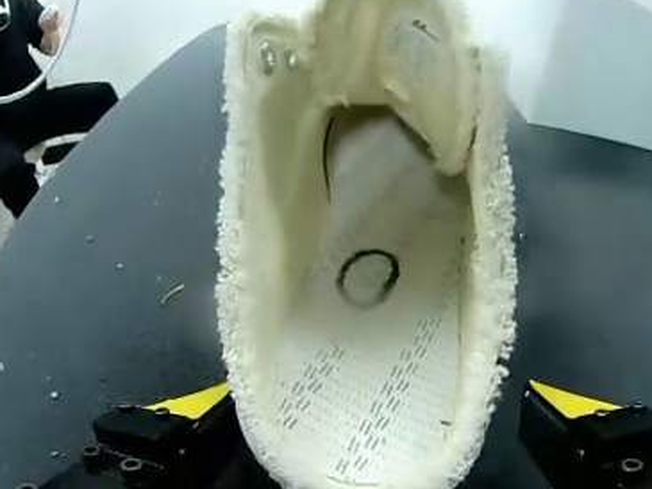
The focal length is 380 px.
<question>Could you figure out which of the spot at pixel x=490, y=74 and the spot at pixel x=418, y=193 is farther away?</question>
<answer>spot at pixel x=418, y=193</answer>
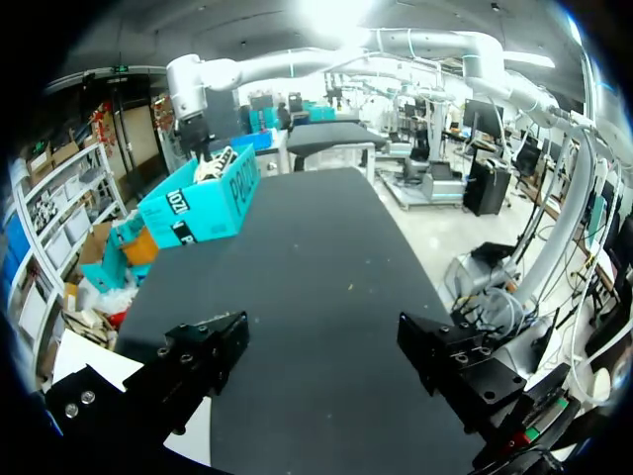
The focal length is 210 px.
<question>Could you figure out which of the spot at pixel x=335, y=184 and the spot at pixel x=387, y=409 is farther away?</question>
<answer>spot at pixel x=335, y=184</answer>
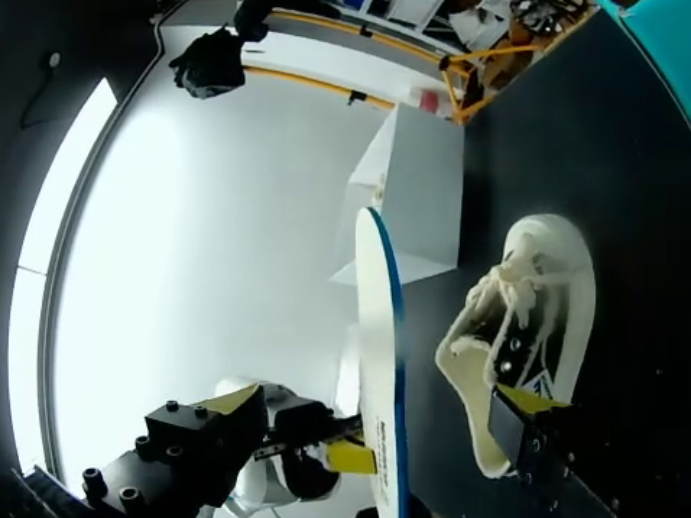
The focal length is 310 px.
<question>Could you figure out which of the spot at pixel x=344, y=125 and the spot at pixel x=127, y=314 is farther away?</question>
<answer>spot at pixel x=344, y=125</answer>
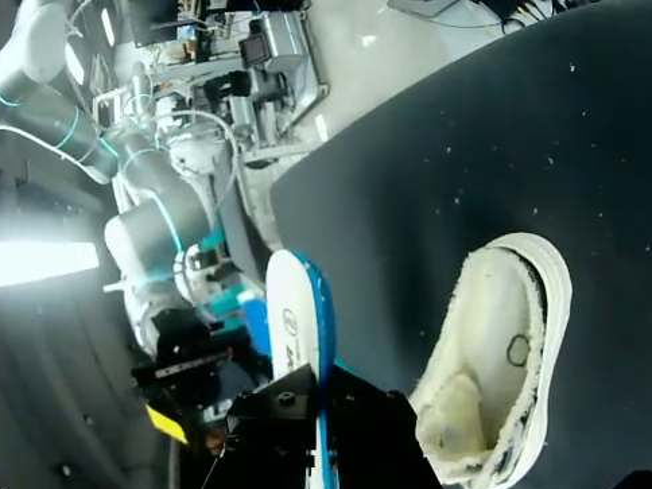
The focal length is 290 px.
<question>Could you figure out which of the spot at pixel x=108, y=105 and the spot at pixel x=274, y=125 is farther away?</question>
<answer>spot at pixel x=108, y=105</answer>
